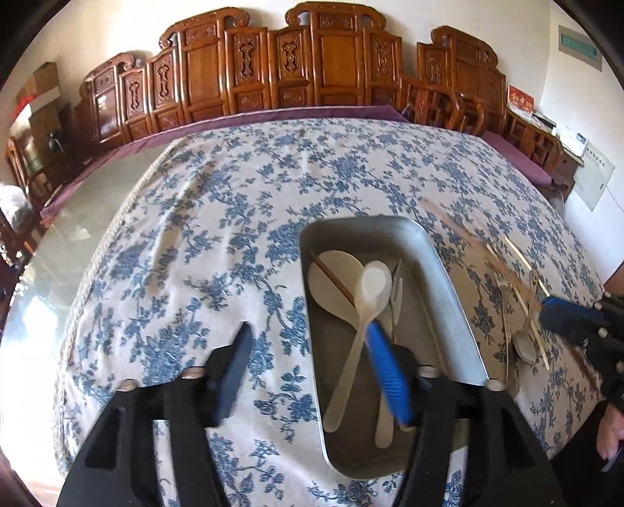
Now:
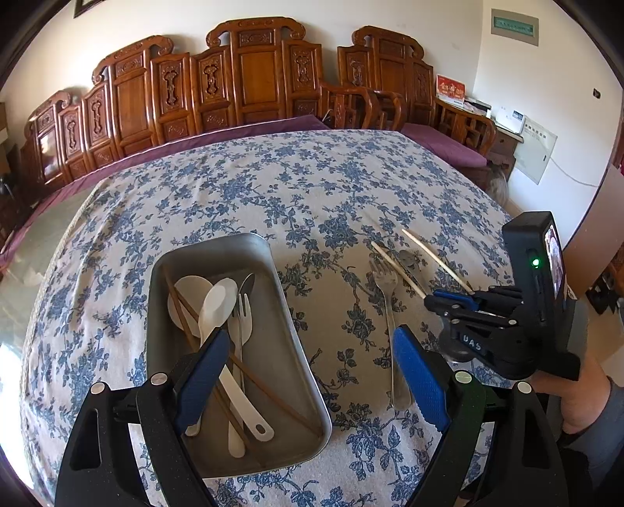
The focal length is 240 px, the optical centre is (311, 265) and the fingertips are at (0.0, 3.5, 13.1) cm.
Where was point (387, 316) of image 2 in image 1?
[504, 315]
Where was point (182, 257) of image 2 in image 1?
[328, 230]
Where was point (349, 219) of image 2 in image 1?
[463, 219]
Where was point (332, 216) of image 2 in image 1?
[449, 214]
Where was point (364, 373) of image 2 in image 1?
[487, 365]
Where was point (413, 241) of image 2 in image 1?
[514, 251]
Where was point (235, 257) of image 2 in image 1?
[379, 239]
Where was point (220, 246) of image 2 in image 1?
[369, 225]
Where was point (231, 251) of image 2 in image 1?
[379, 232]
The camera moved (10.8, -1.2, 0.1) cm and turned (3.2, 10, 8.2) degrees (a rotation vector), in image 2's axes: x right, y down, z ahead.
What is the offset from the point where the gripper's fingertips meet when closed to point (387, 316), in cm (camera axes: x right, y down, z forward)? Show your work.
Same point in image 1: (504, 315)
Lens distortion: too large to triangulate
Estimated depth ≈ 23.7 cm
Right of the camera ≈ 7.9 cm
Down from the camera ≈ 5.3 cm
Offset = (right, down, depth) - fingertips = (7.9, 5.3, 23.7) - (0.0, 3.5, 13.1) = (7.9, 1.8, 10.6) cm
Is that point where the fingertips would close? no
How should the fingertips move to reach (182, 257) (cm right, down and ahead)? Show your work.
Same point in image 1: (328, 230)
Lens distortion: too large to triangulate
Estimated depth ≈ 22.5 cm
Right of the camera ≈ -13.5 cm
Down from the camera ≈ -0.8 cm
Offset = (right, down, depth) - fingertips = (-13.5, -0.8, 22.5) - (0.0, 3.5, 13.1) = (-13.5, -4.3, 9.4) cm
Is that point where the fingertips would close? no
